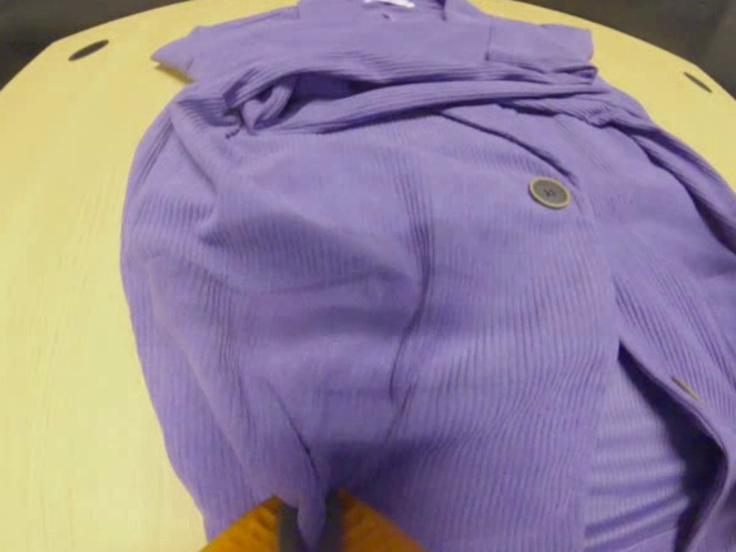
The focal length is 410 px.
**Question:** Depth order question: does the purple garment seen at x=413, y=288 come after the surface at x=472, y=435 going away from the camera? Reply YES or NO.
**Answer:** YES

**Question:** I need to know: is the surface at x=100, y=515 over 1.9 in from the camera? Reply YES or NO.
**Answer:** YES

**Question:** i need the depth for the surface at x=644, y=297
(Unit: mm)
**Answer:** 182 mm.

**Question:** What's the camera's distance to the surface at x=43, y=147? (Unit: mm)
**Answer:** About 252 mm.

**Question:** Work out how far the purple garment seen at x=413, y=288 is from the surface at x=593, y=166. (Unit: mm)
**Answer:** ~179 mm

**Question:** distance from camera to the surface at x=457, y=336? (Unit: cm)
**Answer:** 16.5 cm, roughly.

